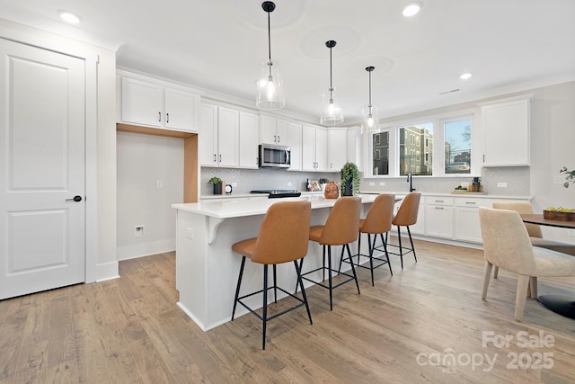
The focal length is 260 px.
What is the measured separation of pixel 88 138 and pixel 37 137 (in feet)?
1.33

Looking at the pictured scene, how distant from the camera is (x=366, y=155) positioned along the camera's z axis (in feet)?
20.3

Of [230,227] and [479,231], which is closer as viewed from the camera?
[230,227]

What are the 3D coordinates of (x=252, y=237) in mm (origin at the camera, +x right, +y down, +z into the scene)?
(-310, 400, 2266)

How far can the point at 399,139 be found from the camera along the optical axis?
5.78 m

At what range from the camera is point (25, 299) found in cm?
246

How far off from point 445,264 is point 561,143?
2538 mm

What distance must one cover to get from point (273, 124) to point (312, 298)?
3641 mm

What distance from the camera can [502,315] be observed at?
2.18 m

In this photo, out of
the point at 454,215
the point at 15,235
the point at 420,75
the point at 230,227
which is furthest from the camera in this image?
the point at 454,215

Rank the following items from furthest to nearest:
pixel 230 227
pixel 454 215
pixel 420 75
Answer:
pixel 454 215 → pixel 420 75 → pixel 230 227

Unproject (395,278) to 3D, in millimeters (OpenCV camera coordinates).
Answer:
(1257, 1001, 3014)

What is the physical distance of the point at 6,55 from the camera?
2.43m

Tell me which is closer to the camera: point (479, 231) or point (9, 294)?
point (9, 294)

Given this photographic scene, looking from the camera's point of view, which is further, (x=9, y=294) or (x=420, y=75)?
(x=420, y=75)

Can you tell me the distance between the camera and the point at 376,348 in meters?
1.74

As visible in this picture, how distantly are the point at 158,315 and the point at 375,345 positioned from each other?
1726 millimetres

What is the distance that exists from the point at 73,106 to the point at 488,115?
576 centimetres

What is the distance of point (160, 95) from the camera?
363cm

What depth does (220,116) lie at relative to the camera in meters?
4.43

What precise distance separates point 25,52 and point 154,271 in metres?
2.61

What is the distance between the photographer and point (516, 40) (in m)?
2.81

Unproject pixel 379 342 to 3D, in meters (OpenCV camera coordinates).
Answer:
(0.64, 1.05, 1.81)
